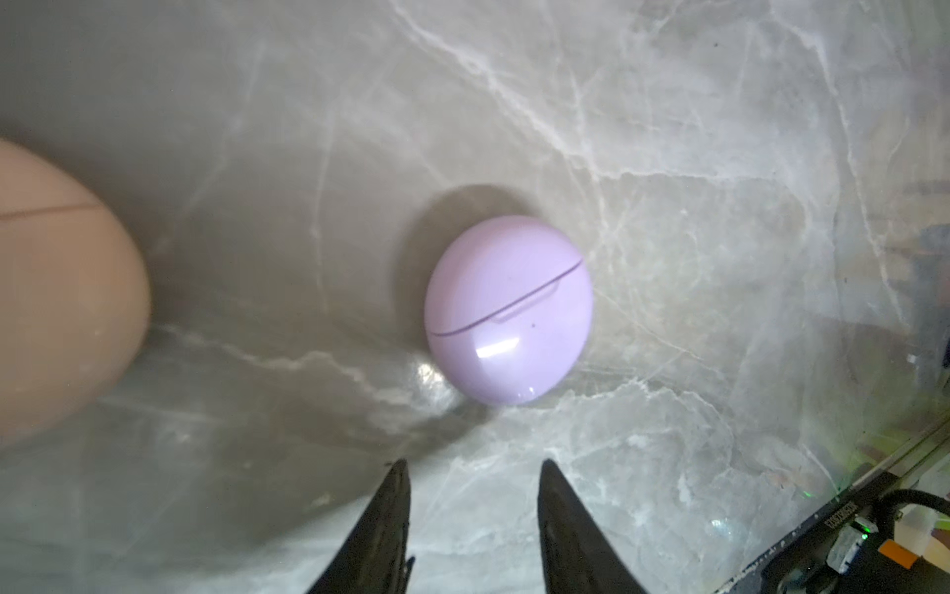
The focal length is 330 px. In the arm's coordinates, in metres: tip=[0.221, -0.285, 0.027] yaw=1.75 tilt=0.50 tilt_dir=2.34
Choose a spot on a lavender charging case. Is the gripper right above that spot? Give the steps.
Lavender charging case: at (508, 309)
Where the gripper would land: (452, 448)
Gap right in the image ≈ 0.007 m
Gap up in the image ≈ 0.049 m
Image right, in the arm's axes = (cos(yaw), sin(yaw)) = (cos(1.75), sin(1.75)) = (-0.178, 0.984)
Image up, in the arm's axes = (-sin(yaw), cos(yaw)) = (-0.984, -0.178)
Move = gap right × image right + gap up × image up = 0.007 × (-0.178, 0.984) + 0.049 × (-0.984, -0.178) = (-0.049, -0.002) m
Goal = tip + move = (0.221, -0.285) + (-0.049, -0.002) = (0.172, -0.287) m
Distance to move = √((-0.049)² + (-0.002)²) = 0.049 m
Lined up (within 0.02 m)? 0.049 ≥ 0.02, so no
